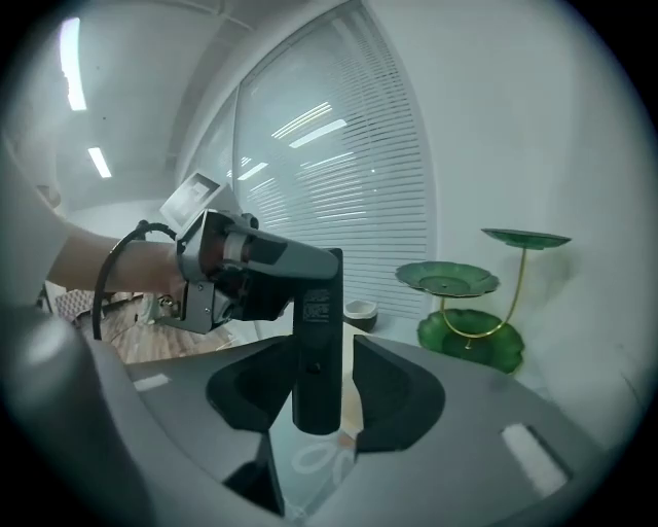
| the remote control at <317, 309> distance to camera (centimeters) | 12.9 |
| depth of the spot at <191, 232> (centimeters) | 10.2 |
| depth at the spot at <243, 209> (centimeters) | 90.8 |
